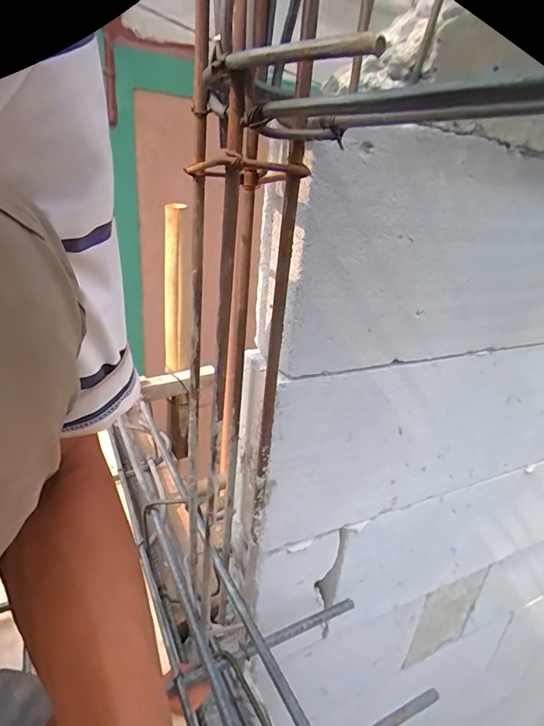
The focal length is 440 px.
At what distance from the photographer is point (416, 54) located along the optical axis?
30.6 cm

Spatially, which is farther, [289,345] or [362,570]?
[362,570]

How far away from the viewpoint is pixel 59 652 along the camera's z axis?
245mm

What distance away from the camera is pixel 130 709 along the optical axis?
23.2 centimetres

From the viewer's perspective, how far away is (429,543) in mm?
606

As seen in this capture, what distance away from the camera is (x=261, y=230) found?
14.91 inches

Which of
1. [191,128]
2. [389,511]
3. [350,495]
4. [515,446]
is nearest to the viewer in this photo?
[191,128]

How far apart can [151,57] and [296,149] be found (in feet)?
0.538

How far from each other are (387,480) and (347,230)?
29.6cm

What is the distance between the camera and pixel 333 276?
0.346 m

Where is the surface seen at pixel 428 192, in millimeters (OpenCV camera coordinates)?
(125, -136, 349)

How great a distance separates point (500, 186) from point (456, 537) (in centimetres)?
47.9

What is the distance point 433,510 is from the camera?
57.0 centimetres

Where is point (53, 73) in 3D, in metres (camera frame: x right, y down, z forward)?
(-0.086, -0.113, 0.171)

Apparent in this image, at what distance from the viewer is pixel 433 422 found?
1.609 ft

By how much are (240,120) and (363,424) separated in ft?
0.977

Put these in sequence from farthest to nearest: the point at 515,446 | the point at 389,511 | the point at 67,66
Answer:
the point at 515,446 > the point at 389,511 > the point at 67,66

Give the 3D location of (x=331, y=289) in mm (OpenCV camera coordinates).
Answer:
(48, -59, 351)

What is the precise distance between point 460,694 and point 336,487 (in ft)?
2.800

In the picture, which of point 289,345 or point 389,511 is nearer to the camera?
point 289,345

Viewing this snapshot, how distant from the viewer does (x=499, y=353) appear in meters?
0.484

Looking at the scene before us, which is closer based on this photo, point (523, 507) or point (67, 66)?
point (67, 66)

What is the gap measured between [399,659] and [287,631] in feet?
1.325
